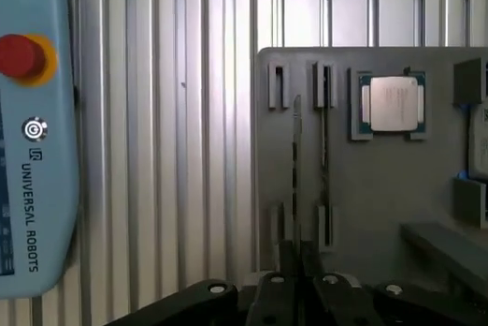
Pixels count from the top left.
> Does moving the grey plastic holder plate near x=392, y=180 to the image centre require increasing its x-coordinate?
no
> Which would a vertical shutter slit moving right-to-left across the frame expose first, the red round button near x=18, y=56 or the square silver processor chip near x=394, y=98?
the square silver processor chip
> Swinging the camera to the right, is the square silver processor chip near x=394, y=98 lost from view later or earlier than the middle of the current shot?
later
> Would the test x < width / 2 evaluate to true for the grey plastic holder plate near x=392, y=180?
no
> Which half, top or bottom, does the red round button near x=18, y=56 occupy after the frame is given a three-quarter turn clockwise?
bottom
